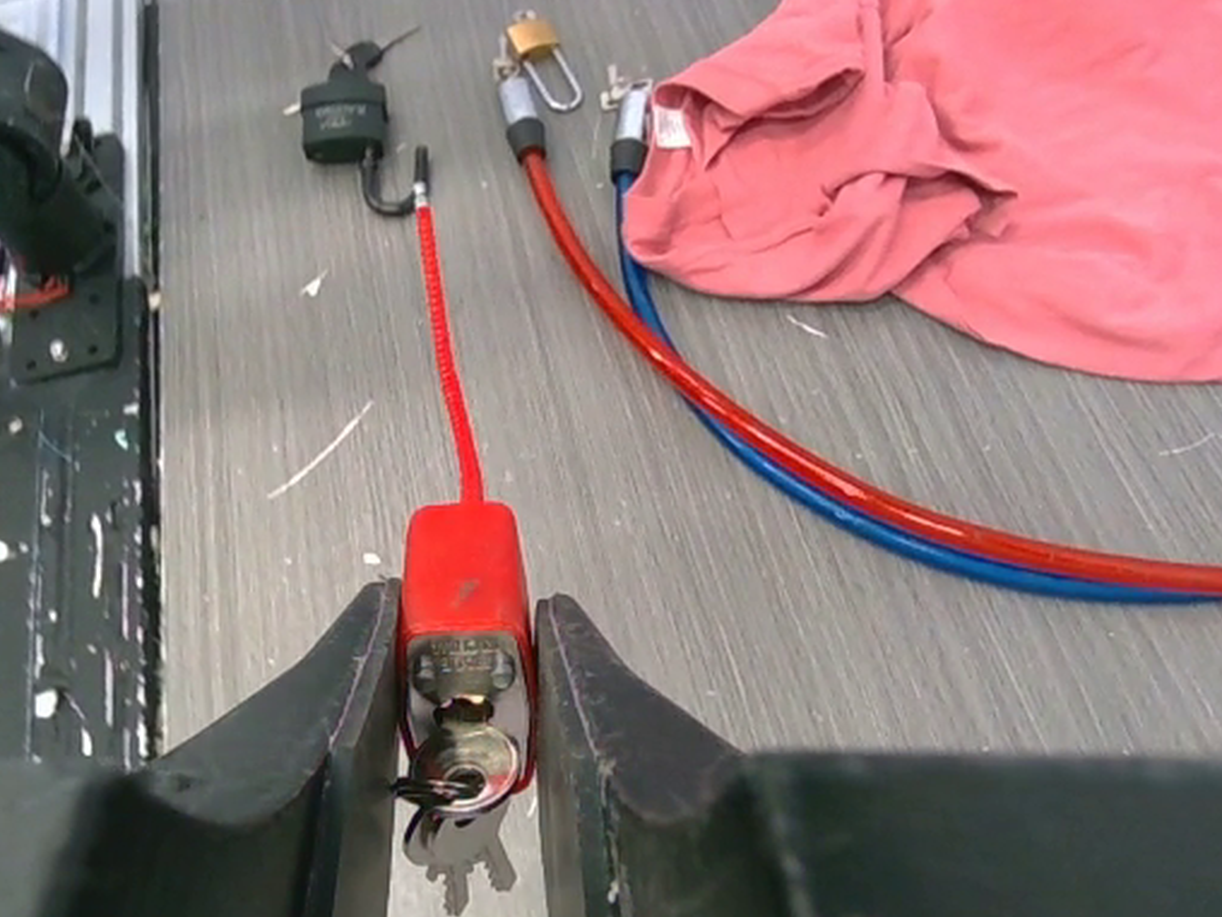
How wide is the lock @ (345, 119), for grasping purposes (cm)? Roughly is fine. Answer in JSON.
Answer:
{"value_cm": 6}
